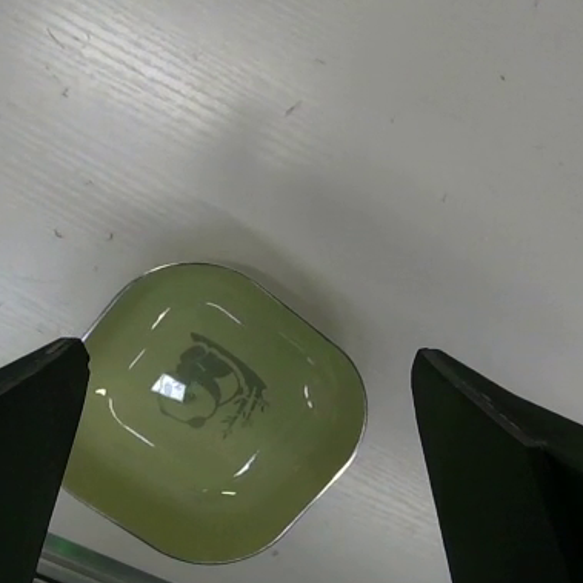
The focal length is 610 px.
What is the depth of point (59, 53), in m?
0.282
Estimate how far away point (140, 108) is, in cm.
29.0
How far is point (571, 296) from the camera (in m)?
0.327
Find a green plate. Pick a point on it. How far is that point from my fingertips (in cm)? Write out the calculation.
Where the fingertips would meet: at (246, 356), depth: about 14.9 cm
Green plate: at (225, 414), depth: about 33.0 cm
Forward = object depth - fingertip depth = 33.0 - 14.9 = 18.1 cm
Right of the fingertips: about -1.9 cm
Down from the fingertips: about 5.2 cm
Distance = sqrt(forward^2 + right^2 + down^2) = sqrt(18.1^2 + (-1.9)^2 + 5.2^2) = 18.9 cm
